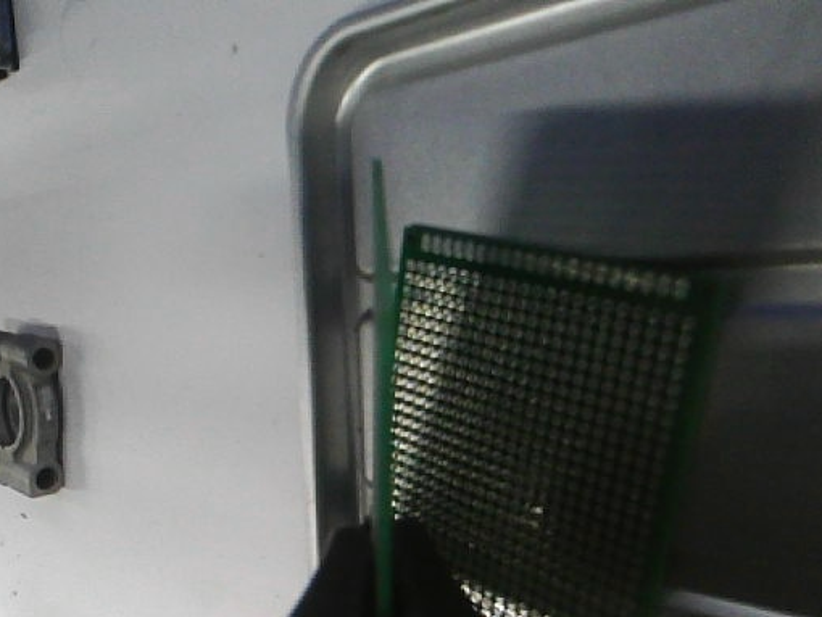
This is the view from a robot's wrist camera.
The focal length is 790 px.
Question for the scene: gripper goes 0.018 m ahead in its facing direction — is the thin green circuit board at pixel [389, 358] still beyond it? Yes
